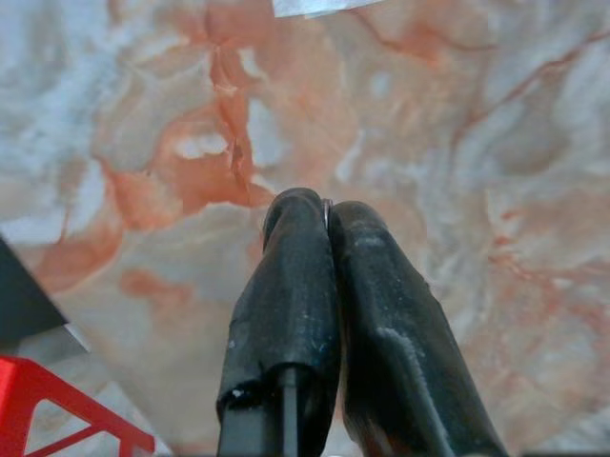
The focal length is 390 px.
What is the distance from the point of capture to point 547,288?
0.37m

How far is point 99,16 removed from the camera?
0.17 m

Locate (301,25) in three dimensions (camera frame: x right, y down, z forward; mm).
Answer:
(0, -98, 193)

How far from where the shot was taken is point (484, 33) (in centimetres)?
22.6

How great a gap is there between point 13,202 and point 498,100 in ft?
0.93

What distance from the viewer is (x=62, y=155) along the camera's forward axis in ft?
0.60

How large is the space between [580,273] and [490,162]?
20.1cm

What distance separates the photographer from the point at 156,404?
27.6cm

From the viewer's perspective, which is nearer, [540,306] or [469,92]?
[469,92]

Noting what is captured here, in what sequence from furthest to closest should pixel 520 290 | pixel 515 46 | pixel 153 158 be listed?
1. pixel 520 290
2. pixel 515 46
3. pixel 153 158

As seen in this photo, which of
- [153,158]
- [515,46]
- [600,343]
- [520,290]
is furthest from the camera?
[600,343]

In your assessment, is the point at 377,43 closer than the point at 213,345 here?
Yes

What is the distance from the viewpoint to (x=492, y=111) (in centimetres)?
25.4

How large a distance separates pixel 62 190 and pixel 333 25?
0.16 metres

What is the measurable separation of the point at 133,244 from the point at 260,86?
4.34 inches

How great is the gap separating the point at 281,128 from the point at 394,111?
70mm

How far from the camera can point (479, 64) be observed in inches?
9.25

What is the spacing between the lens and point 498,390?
439 mm

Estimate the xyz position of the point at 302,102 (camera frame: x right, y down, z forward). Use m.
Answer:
(0.000, -0.065, 0.211)

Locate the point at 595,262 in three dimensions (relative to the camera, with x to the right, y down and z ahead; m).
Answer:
(0.289, 0.040, 0.380)

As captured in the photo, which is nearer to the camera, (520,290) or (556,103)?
(556,103)

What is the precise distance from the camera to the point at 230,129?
0.674 feet
